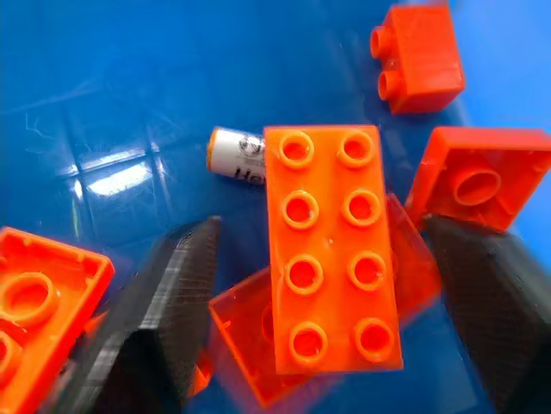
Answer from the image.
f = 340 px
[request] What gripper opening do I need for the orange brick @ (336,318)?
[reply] approx. 2.8 centimetres
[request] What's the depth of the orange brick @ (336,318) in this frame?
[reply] approx. 7.7 centimetres
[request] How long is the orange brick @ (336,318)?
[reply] approx. 5.7 centimetres
